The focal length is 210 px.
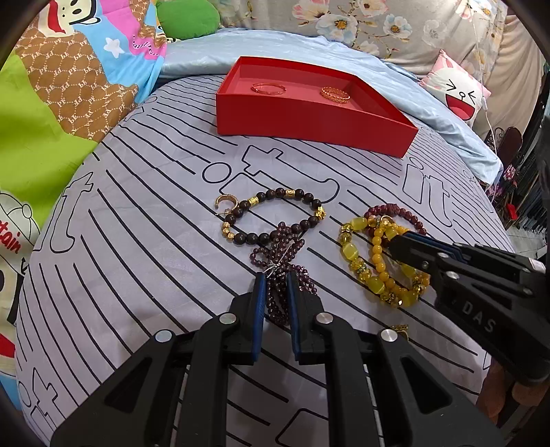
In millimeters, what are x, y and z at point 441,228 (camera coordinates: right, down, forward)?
(181, 5, 178)

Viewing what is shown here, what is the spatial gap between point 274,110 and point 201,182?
0.331ft

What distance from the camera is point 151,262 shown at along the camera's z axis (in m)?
0.122

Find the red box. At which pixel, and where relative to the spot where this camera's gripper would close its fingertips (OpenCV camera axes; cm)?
(309, 117), offset (3.6, -14.3, 6.5)

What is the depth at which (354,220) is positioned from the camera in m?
0.159

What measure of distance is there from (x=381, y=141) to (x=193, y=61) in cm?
38.3

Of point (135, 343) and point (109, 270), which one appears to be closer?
point (135, 343)

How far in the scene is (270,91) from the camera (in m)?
0.299

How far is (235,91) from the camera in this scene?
0.948 feet

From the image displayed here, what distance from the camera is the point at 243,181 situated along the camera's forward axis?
0.570 ft

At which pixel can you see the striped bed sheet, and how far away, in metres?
[138, 241], 0.128 metres

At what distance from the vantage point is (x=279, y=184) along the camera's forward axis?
6.98 inches

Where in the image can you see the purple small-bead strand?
[278, 303]

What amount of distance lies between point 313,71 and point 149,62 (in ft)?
1.153

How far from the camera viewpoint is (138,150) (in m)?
0.182

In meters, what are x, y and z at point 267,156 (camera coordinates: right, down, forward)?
(-0.007, -0.064, 0.195)

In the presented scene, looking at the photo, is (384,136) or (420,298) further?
(384,136)

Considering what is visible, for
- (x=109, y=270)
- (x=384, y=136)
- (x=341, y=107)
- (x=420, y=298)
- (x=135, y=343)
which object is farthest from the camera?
(x=384, y=136)

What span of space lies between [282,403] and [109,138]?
31.8cm

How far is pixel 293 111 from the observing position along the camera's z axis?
19.0 cm
